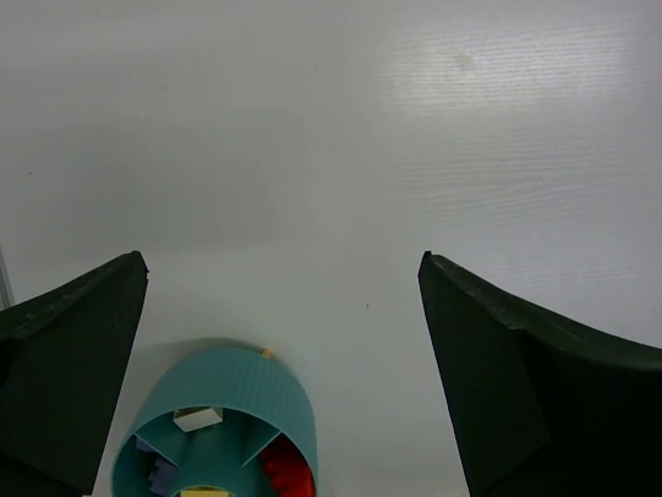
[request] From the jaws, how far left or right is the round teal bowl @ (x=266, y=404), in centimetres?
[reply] That's 1.8 centimeters to the left.
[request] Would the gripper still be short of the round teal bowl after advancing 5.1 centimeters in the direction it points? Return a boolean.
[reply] False
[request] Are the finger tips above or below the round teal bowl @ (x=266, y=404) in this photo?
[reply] In the photo, the finger tips are above the round teal bowl @ (x=266, y=404).
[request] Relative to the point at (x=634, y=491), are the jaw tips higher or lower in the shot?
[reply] In the shot, the jaw tips appear higher than the point at (x=634, y=491).
